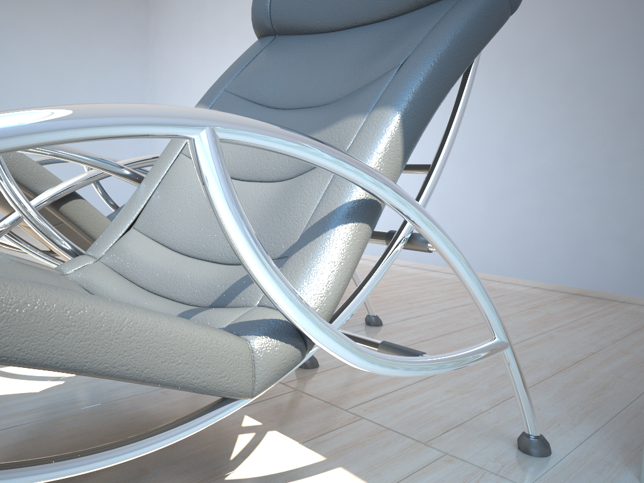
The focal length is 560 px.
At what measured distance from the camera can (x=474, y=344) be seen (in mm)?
2157

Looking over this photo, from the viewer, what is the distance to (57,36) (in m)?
5.90

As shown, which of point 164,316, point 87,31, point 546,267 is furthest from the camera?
point 87,31

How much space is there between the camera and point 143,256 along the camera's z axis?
43.9 inches

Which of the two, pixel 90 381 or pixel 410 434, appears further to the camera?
pixel 90 381

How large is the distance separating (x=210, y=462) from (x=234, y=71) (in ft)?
3.01

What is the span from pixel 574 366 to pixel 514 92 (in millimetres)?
2110

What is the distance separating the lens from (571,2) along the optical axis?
323 cm

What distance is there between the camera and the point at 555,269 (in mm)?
3374

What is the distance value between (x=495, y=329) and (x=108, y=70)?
629cm

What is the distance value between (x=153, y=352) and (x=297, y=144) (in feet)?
0.93

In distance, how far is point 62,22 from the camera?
5.92 metres

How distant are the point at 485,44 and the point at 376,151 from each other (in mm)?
336

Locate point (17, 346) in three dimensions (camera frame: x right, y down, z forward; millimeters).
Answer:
(-269, 93, 493)

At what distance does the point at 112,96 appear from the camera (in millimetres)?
6384

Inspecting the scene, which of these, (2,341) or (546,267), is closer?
(2,341)

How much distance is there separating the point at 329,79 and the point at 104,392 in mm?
1039

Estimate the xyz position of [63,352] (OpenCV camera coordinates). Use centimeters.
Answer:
(-24, 10, 52)

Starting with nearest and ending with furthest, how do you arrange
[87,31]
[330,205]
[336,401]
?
[330,205]
[336,401]
[87,31]

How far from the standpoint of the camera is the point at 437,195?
12.9ft

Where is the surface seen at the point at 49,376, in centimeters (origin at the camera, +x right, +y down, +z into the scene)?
(-80, 40, 164)

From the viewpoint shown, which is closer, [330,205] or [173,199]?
[330,205]

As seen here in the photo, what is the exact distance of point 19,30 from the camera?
5.64 metres
